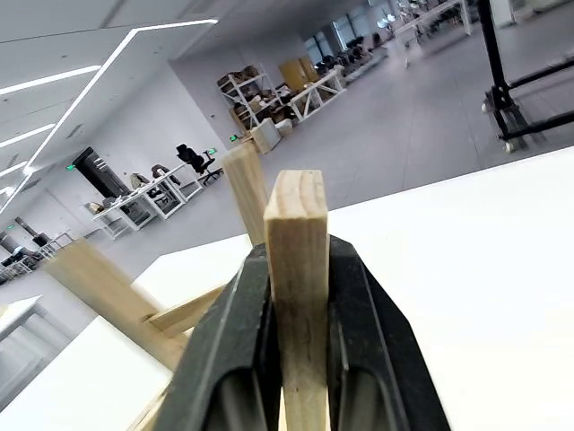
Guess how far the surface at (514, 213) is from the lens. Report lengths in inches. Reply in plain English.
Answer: The distance from the camera to the surface at (514, 213) is 12.6 in.
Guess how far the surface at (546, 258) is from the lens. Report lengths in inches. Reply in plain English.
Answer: The distance from the camera to the surface at (546, 258) is 10.2 in.
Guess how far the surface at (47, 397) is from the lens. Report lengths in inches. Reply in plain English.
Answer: The distance from the camera to the surface at (47, 397) is 22.3 in.
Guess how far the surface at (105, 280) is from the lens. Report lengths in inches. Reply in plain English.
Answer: The distance from the camera to the surface at (105, 280) is 9.8 in.
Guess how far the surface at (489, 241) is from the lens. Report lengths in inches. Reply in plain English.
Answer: The distance from the camera to the surface at (489, 241) is 12.2 in.
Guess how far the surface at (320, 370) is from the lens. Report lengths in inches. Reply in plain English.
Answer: The distance from the camera to the surface at (320, 370) is 2.9 in.
